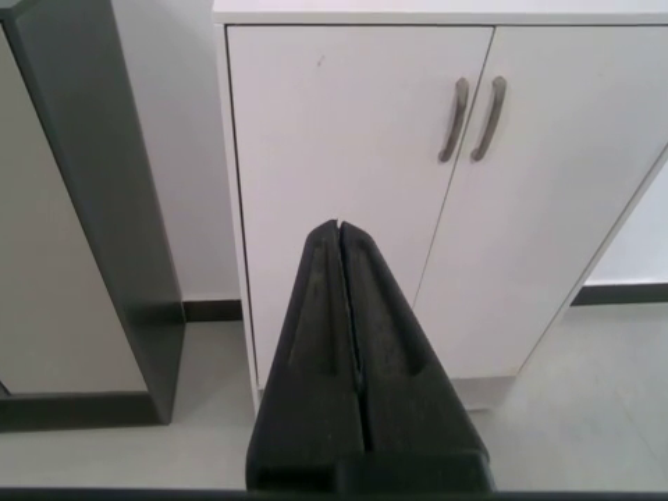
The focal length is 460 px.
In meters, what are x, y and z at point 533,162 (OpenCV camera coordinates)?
(0.210, -0.093, 0.494)

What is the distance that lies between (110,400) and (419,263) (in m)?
0.55

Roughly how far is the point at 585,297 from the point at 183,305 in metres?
0.90

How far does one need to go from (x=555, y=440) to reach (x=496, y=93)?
0.69m

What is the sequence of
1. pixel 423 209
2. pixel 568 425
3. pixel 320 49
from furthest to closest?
pixel 568 425 → pixel 423 209 → pixel 320 49

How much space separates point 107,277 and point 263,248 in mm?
198

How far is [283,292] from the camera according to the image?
0.58 meters

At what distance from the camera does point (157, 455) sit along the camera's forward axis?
2.482 feet

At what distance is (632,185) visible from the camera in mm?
533

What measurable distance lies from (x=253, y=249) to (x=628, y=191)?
43.3 centimetres

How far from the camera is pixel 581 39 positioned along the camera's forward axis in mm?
409

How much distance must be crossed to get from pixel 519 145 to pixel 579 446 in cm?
64.6

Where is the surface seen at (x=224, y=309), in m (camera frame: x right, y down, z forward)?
(-0.235, 0.127, 0.959)

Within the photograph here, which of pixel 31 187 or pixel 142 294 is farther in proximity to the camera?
pixel 142 294

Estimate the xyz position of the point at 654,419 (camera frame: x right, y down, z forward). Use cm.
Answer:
(61.1, 32.4, 90.0)

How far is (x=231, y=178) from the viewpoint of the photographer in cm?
45.8

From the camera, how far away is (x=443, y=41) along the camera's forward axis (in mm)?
396

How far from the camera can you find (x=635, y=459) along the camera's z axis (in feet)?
2.76

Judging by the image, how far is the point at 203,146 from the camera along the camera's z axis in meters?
0.71

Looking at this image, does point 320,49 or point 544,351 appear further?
point 544,351

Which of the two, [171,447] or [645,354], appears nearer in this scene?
[171,447]

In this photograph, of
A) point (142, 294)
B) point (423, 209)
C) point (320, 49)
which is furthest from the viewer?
point (142, 294)

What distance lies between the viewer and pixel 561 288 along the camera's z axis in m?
0.65
